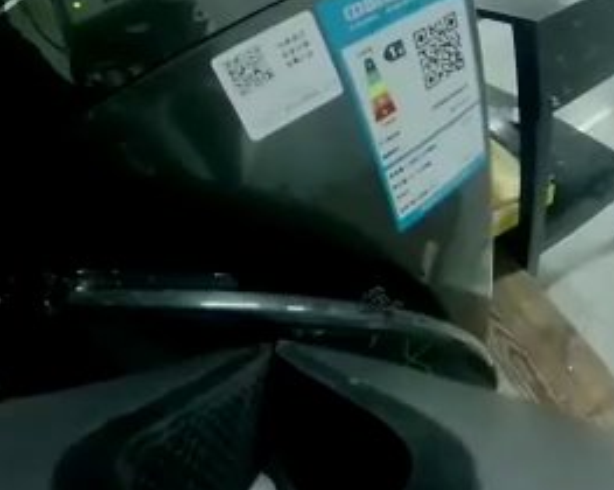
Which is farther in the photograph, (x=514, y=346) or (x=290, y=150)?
(x=514, y=346)

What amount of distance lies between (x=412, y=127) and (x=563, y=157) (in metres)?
0.817

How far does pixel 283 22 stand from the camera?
93 mm

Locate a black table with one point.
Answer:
[591, 3]

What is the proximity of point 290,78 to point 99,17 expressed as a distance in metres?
0.062

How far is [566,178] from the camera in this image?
684 millimetres

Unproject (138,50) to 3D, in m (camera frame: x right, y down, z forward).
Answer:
(-0.048, -0.054, 0.082)

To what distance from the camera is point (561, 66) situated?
37.5 centimetres

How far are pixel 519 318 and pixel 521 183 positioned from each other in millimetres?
272

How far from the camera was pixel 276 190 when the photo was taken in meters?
0.131

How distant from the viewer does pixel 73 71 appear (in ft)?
0.295

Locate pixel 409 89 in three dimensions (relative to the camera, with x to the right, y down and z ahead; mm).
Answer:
(41, -59, 125)

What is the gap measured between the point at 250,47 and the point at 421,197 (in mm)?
102

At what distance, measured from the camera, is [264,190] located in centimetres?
12.9

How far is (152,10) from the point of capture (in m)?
0.077

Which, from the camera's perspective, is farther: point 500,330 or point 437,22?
point 500,330

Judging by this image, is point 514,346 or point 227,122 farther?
point 514,346

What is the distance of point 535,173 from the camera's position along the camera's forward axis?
511mm

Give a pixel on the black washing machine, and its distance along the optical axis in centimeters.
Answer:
(113, 3), 7.2 centimeters
